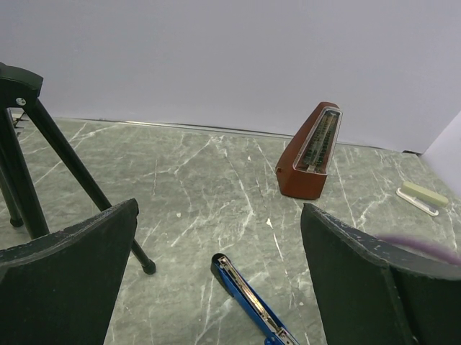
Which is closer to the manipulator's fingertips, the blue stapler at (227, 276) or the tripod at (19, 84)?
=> tripod
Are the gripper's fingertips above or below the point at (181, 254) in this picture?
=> above
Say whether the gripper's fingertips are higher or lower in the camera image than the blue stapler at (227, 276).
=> higher
